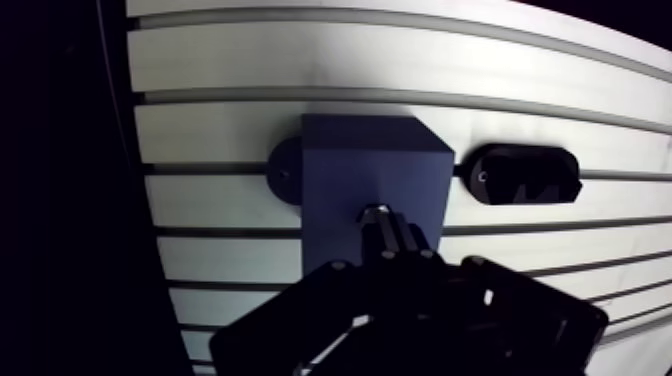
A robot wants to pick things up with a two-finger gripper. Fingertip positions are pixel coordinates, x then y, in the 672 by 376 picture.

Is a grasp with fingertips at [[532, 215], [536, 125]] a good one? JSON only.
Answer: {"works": true}

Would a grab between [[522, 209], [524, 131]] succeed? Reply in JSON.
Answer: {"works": true}

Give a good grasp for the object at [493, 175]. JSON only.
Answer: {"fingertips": [[525, 210], [529, 132]]}

